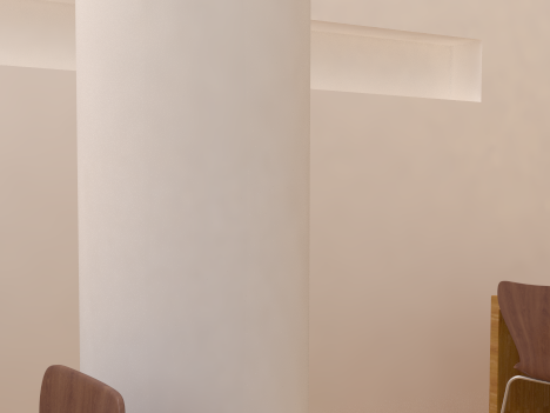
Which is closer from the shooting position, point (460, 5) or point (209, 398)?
point (209, 398)

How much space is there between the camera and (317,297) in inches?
159

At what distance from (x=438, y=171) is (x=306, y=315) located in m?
2.46

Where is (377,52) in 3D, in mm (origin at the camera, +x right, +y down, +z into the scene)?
(435, -645, 4420)

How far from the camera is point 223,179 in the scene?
1797mm

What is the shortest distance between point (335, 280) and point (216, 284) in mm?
2319

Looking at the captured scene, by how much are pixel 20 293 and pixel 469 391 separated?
1.94 metres

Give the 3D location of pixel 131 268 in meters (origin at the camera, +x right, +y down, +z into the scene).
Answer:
(-0.24, 0.11, 1.81)

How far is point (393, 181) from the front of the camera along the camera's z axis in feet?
13.8

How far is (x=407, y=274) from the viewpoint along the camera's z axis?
13.9ft

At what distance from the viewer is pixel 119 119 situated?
1821 millimetres

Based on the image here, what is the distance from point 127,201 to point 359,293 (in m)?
2.42

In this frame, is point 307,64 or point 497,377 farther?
point 497,377

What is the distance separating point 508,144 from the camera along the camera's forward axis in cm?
447

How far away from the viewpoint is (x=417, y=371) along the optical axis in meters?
4.26

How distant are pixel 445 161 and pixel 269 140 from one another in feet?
8.47

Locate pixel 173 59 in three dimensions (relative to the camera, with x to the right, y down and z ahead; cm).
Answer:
(-17, -24, 179)

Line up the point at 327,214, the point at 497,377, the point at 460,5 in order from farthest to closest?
the point at 460,5 → the point at 327,214 → the point at 497,377

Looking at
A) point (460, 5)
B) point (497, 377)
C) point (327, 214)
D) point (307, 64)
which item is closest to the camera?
point (307, 64)

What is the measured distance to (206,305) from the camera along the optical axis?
1.79 meters

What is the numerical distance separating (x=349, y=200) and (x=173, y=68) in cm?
238

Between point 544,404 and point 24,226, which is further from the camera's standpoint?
point 544,404

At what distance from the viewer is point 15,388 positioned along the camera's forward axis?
3.54 metres
